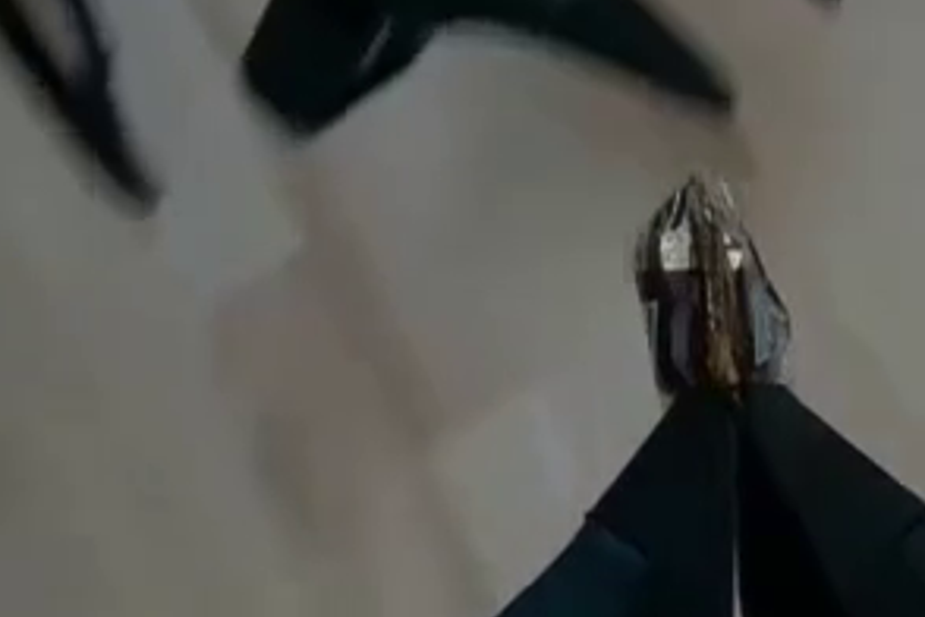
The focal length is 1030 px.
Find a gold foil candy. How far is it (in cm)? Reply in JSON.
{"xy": [709, 294], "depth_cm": 11.6}
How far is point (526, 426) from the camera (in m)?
0.315
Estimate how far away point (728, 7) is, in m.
0.336
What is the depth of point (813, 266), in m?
0.313
